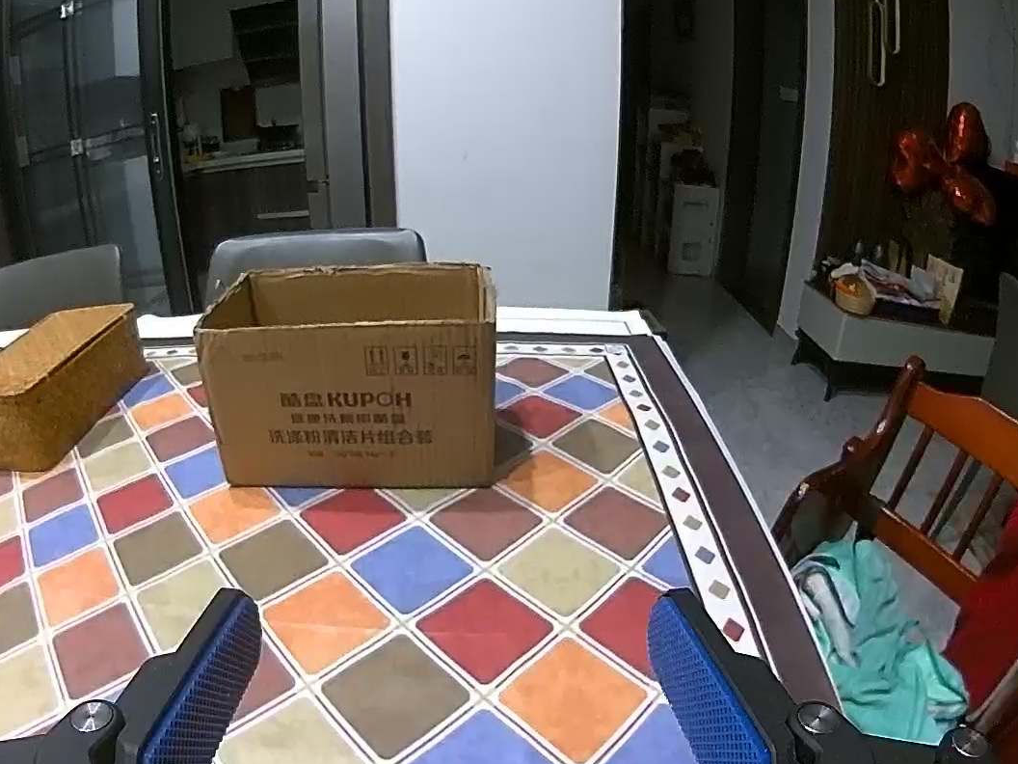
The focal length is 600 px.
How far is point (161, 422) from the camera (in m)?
0.606
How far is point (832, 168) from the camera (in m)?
1.951
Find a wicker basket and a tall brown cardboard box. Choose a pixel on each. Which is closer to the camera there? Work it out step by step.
Wicker basket: at (40, 394), depth ≈ 50.4 cm
Tall brown cardboard box: at (357, 376), depth ≈ 43.8 cm
Comparison: 43.8 < 50.4
Closer: tall brown cardboard box
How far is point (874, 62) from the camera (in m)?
1.623
